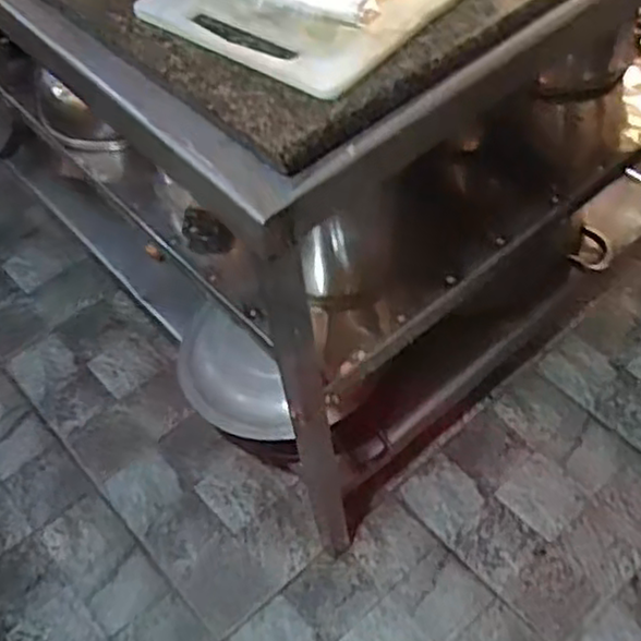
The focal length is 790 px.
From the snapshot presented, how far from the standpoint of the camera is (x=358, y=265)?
3.828 ft

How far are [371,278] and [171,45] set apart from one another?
18.17 inches

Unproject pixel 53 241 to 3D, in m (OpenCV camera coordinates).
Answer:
(-0.680, -0.202, 2.038)

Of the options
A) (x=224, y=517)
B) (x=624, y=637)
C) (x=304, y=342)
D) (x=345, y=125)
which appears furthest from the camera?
(x=224, y=517)

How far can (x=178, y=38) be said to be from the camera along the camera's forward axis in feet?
2.952

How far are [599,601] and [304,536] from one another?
513mm

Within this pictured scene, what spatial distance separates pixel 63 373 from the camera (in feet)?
5.496

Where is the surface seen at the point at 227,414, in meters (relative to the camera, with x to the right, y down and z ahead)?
(-0.170, 0.172, 1.450)

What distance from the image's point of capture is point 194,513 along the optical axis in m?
1.478

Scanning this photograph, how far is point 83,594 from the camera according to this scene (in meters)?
1.408

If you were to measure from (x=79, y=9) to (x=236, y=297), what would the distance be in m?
0.432

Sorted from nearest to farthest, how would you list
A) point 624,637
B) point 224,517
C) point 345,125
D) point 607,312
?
1. point 345,125
2. point 624,637
3. point 224,517
4. point 607,312

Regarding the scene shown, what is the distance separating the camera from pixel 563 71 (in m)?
1.442

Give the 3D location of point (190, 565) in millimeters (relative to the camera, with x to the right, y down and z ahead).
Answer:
(-232, 437, 1418)

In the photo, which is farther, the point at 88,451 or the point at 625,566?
the point at 88,451

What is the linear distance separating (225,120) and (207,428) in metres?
0.913

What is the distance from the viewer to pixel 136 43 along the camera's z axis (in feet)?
2.951

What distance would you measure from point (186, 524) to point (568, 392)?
79.0cm

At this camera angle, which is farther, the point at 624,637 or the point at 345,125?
the point at 624,637

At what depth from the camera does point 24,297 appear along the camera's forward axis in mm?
1806

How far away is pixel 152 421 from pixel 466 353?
25.81 inches

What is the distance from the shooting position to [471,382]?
149.6 cm

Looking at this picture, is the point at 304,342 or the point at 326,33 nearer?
the point at 326,33
